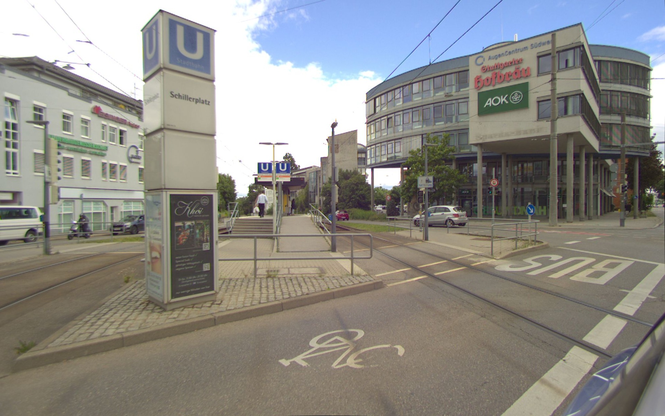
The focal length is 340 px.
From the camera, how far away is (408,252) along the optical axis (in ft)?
36.5

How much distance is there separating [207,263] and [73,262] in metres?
3.59

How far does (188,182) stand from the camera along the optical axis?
467 cm

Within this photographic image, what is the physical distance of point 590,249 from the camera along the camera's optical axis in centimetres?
1115

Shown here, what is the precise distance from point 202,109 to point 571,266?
8821mm

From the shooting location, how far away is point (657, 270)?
7.58m

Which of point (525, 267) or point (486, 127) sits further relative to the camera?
point (486, 127)

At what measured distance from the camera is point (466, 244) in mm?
12701

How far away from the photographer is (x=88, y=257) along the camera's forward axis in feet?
33.0

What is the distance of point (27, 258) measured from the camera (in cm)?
983

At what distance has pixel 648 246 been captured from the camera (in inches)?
462

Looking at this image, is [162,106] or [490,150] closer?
[162,106]

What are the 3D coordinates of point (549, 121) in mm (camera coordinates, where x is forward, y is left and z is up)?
(26998, -17424, 6198)

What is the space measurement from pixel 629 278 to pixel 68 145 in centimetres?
3340

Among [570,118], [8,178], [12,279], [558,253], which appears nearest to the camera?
[12,279]

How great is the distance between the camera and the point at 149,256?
193 inches

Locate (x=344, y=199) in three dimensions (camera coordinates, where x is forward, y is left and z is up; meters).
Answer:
(62.08, -2.87, 0.85)

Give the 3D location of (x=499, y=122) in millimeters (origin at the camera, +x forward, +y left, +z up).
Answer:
(29467, -14703, 6740)

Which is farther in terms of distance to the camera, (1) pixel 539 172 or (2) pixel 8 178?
(1) pixel 539 172

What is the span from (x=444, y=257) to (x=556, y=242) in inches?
262

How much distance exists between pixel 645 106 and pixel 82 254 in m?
54.4

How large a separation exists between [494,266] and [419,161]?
1130 inches

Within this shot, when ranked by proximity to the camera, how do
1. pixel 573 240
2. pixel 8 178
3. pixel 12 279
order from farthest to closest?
pixel 8 178 > pixel 573 240 > pixel 12 279
